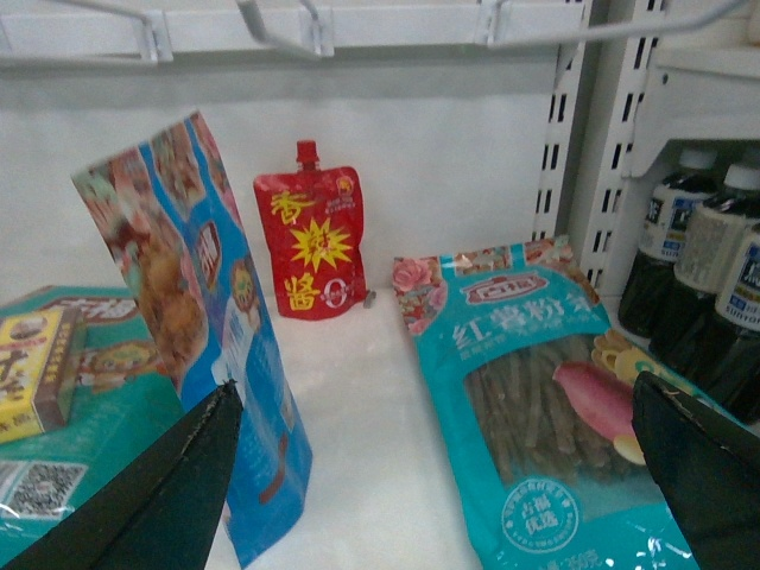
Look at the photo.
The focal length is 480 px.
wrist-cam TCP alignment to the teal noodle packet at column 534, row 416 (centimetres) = 8.9 right and 16.2 down
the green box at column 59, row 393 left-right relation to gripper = left
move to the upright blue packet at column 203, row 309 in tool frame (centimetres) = 8.8 left, 3.8 down and 9.9 forward
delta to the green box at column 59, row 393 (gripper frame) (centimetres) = 21.8 left, 13.6 down and 15.4 forward
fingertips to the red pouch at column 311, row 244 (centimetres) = 38.2
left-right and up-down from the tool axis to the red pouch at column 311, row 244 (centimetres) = 8.4 left and 12.3 down
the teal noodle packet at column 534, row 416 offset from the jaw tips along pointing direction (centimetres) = 15.9
